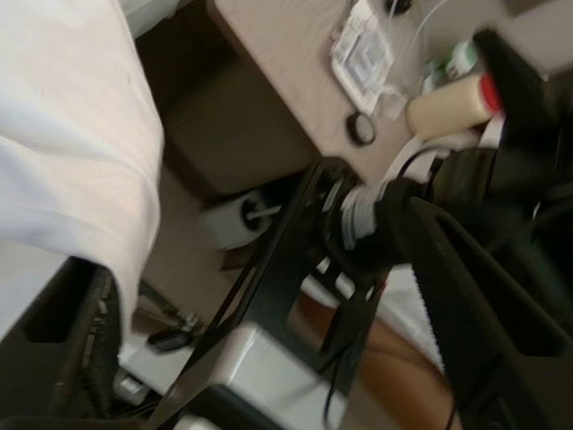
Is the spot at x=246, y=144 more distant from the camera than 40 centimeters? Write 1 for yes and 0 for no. 1
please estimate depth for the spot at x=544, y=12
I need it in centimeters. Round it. 84 centimeters
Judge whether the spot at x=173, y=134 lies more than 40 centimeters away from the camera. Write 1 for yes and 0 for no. 1
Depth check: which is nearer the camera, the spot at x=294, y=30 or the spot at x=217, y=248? The spot at x=294, y=30
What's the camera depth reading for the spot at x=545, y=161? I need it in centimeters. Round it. 30 centimeters
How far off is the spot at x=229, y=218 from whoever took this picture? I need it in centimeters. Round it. 107 centimeters
